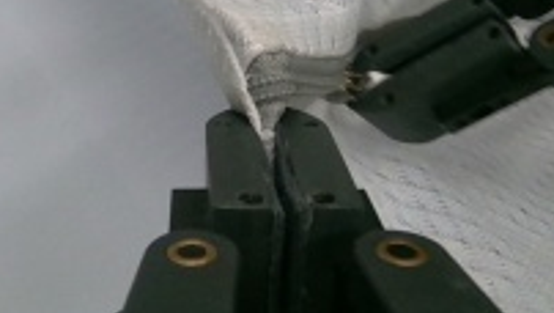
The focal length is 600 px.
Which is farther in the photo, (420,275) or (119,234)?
(119,234)

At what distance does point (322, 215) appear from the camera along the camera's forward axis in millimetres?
74

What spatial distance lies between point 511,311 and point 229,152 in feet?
0.405

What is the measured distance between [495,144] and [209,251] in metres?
0.163

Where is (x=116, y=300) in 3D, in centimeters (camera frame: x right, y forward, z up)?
(-4.2, 15.3, -3.7)

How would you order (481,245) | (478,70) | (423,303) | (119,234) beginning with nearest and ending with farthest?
(423,303) → (478,70) → (119,234) → (481,245)

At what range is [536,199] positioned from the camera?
7.92 inches

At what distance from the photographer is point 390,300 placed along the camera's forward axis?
0.063m

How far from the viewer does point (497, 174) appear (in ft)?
0.664

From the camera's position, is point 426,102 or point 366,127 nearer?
point 426,102

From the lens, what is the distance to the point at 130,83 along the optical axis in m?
0.189

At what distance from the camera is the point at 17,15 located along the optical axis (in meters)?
0.193

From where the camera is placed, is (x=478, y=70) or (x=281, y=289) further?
(x=478, y=70)

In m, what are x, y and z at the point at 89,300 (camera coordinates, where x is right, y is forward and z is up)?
(-0.049, 0.151, -0.037)

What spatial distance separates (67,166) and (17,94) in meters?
0.031

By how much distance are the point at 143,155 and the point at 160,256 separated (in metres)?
0.115

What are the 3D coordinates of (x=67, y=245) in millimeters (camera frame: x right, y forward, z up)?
(-57, 157, -24)

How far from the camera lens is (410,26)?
0.142 m

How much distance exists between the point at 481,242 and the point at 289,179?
12.2 cm

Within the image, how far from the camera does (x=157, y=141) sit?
0.181 metres

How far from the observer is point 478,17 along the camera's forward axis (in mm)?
141

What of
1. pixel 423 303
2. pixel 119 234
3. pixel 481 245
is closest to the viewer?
pixel 423 303
